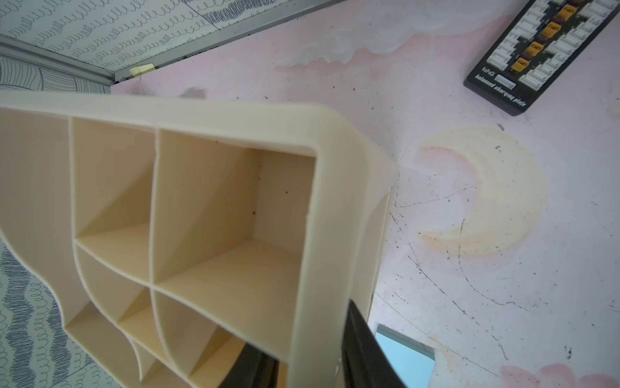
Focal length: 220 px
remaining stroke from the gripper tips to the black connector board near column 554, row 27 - 19.9 cm
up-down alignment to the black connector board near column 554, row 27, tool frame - up 12.6 cm
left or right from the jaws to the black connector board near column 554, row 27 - right
